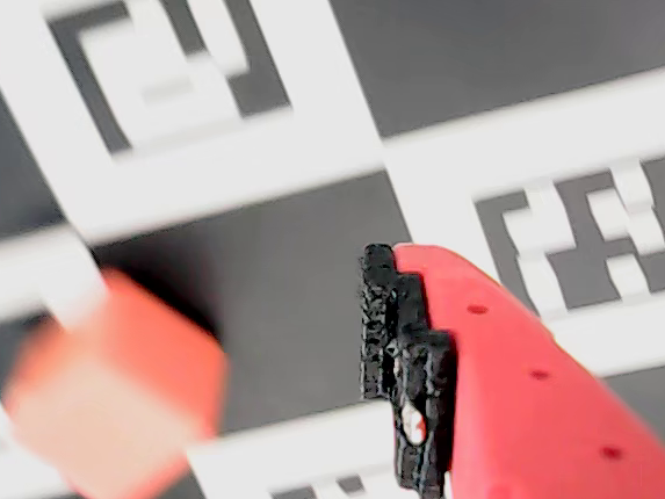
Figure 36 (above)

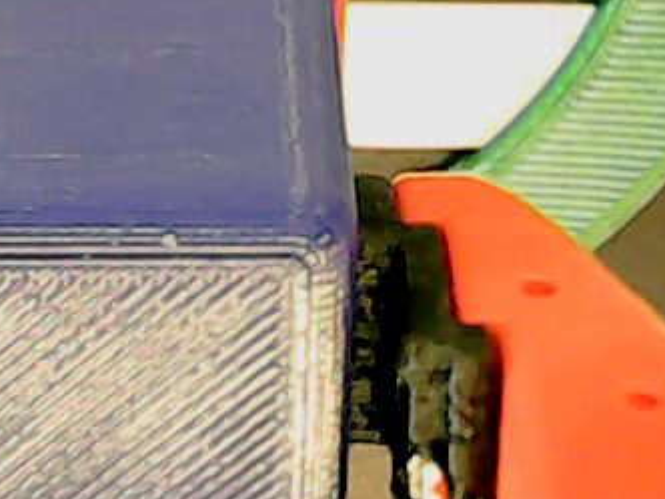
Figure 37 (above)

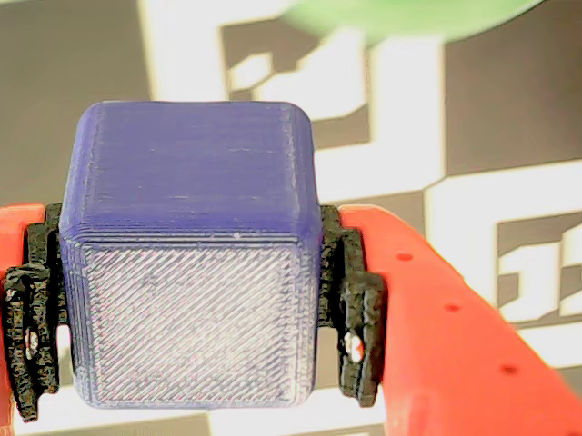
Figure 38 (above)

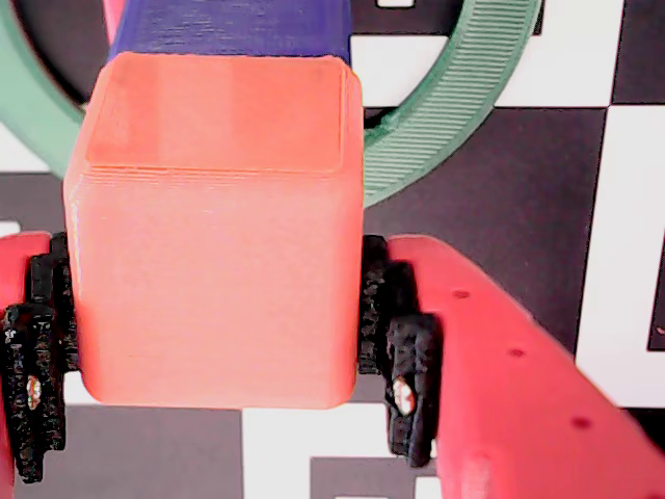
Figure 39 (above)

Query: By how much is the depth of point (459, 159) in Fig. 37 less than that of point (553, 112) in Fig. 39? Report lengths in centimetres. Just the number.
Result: 2.1
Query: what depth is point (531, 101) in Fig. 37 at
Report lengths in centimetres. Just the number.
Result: 8.4
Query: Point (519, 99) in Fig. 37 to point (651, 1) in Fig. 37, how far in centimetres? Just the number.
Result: 1.0
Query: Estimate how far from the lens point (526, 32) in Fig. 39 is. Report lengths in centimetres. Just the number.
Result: 10.2
